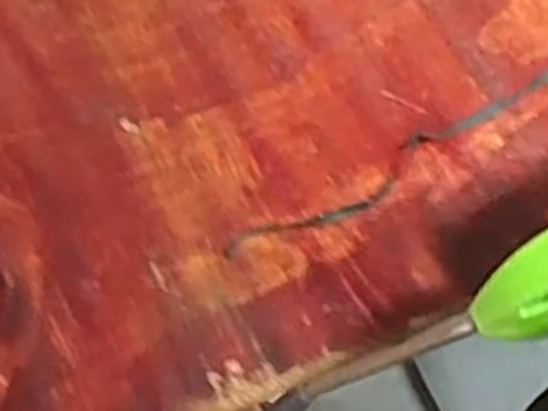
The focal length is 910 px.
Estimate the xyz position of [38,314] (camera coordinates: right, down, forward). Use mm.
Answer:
(-104, 48, 400)

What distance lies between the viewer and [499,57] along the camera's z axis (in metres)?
0.458

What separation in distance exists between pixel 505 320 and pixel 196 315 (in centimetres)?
14.3

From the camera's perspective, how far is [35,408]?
0.379m

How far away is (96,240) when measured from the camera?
0.416m

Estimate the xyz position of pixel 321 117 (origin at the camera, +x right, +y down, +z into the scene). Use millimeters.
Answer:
(23, -43, 447)

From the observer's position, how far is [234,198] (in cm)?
42.4

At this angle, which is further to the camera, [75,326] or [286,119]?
[286,119]

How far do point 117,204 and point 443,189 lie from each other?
0.152 m

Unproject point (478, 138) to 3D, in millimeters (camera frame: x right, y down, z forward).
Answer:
(98, -32, 437)

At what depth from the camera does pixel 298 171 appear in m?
0.430

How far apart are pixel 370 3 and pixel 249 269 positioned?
0.166 metres

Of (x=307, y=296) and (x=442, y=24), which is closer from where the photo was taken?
(x=307, y=296)

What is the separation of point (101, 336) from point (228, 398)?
6.4 centimetres

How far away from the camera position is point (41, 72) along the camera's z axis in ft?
1.529

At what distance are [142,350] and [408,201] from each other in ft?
0.451

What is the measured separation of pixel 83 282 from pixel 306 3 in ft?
0.632

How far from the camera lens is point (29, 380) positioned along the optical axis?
385mm

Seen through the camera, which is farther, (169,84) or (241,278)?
(169,84)

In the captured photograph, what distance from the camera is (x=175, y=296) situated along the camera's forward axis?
402 mm

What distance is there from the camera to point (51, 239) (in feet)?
1.367
